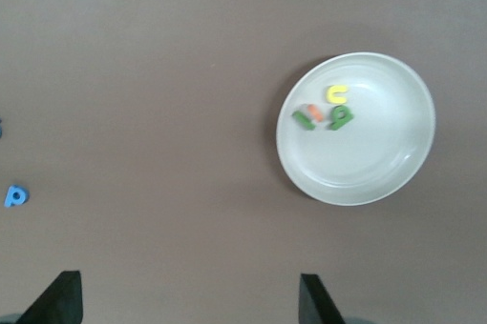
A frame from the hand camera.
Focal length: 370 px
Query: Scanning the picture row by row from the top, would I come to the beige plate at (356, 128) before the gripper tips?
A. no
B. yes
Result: B
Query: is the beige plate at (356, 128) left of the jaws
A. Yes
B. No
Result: B
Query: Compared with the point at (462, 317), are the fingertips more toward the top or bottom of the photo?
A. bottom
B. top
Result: B
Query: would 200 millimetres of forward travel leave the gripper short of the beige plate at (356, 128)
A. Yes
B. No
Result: A
